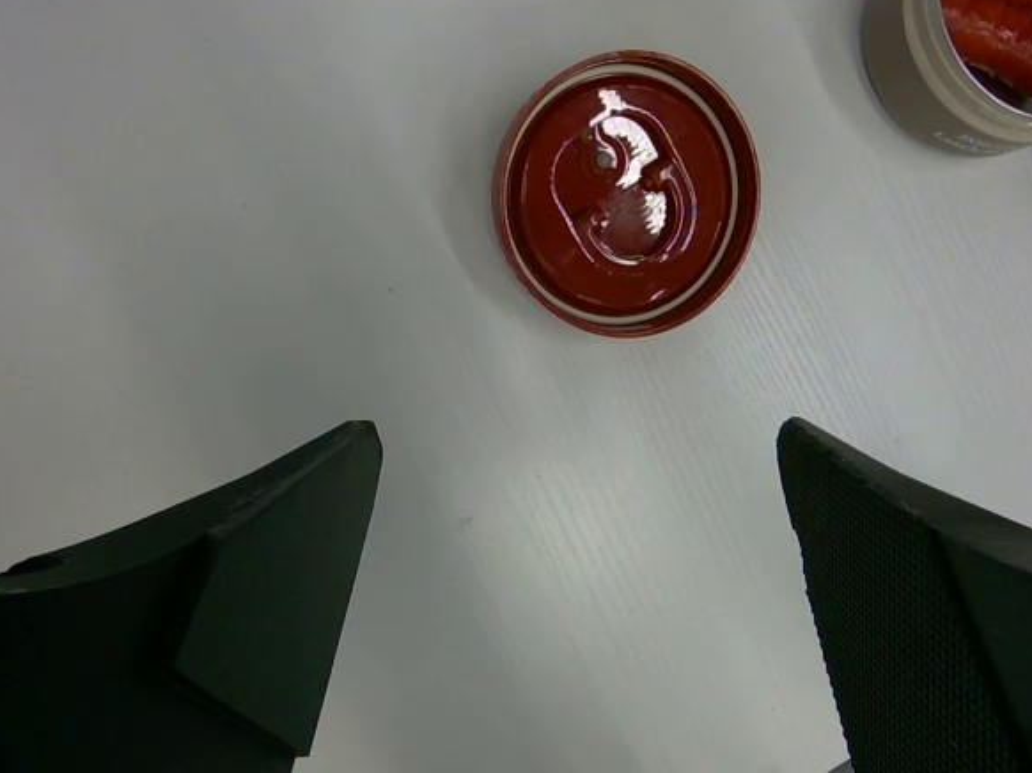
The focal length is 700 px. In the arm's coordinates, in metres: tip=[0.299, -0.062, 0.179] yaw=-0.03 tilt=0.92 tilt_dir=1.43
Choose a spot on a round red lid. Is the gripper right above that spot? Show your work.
Round red lid: at (628, 192)
Going straight down, the gripper lands at: (526, 407)
Offset right in the image ≈ 0.042 m
Offset up in the image ≈ 0.091 m
Image right, in the arm's axes = (cos(yaw), sin(yaw)) = (cos(-0.03), sin(-0.03)) = (1.000, -0.030)
Image up, in the arm's axes = (-sin(yaw), cos(yaw)) = (0.030, 1.000)
Move = offset right × image right + offset up × image up = 0.042 × (1.000, -0.030) + 0.091 × (0.030, 1.000) = (0.045, 0.090) m
Target = tip + move = (0.299, -0.062) + (0.045, 0.090) = (0.344, 0.028) m
Length of the move = √(0.045² + 0.090²) = 0.101 m
Lined up (within 0.02 m)? 0.101 ≥ 0.02, so no
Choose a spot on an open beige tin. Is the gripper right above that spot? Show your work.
Open beige tin: at (914, 71)
Going straight down, the gripper lands at: (526, 407)
Offset right in the image ≈ 0.169 m
Offset up in the image ≈ 0.146 m
Image right, in the arm's axes = (cos(yaw), sin(yaw)) = (cos(-0.03), sin(-0.03)) = (1.000, -0.030)
Image up, in the arm's axes = (-sin(yaw), cos(yaw)) = (0.030, 1.000)
Move = offset right × image right + offset up × image up = 0.169 × (1.000, -0.030) + 0.146 × (0.030, 1.000) = (0.173, 0.141) m
Target = tip + move = (0.299, -0.062) + (0.173, 0.141) = (0.472, 0.079) m
Length of the move = √(0.173² + 0.141²) = 0.223 m
Lined up (within 0.02 m)? 0.223 ≥ 0.02, so no
